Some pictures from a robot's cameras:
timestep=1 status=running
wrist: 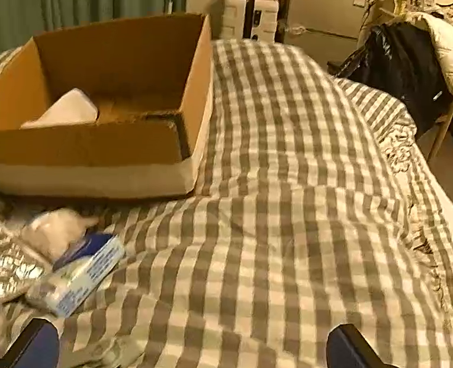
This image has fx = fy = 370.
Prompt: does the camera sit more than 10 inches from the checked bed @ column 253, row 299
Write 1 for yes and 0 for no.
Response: 0

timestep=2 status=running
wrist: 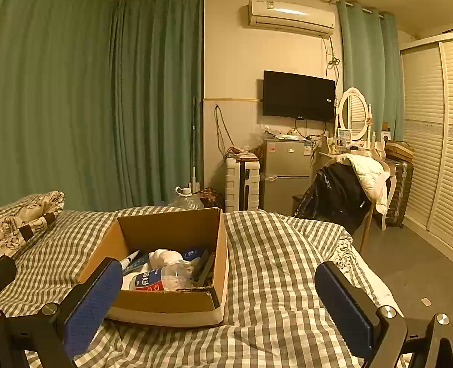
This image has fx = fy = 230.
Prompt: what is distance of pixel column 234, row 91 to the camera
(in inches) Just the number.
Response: 81.7

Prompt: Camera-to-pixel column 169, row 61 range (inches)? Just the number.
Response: 78.7

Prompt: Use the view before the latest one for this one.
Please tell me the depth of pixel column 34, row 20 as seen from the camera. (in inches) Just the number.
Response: 72.8

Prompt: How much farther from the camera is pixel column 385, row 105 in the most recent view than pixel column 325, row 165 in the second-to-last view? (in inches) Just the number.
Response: 64.5

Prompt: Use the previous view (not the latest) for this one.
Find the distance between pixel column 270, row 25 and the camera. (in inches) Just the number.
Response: 65.3

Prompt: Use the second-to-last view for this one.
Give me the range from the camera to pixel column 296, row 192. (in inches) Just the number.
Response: 11.2

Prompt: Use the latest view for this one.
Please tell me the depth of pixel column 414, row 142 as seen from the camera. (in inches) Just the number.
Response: 71.8

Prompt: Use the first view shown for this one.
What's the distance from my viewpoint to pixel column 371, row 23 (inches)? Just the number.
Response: 72.0

